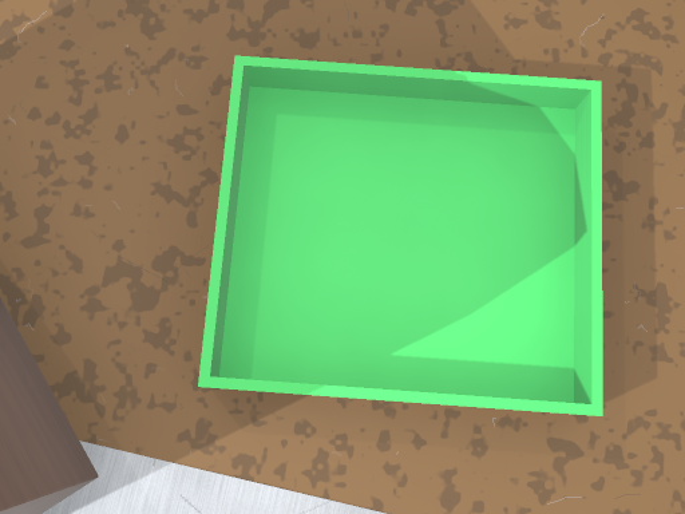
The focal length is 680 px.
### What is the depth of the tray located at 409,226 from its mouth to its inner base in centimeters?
1.8

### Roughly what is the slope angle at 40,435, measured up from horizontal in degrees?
90

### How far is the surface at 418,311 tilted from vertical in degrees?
90

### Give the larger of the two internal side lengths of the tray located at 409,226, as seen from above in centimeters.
13.3

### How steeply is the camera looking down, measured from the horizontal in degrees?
79

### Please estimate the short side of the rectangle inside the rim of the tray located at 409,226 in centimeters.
11.7

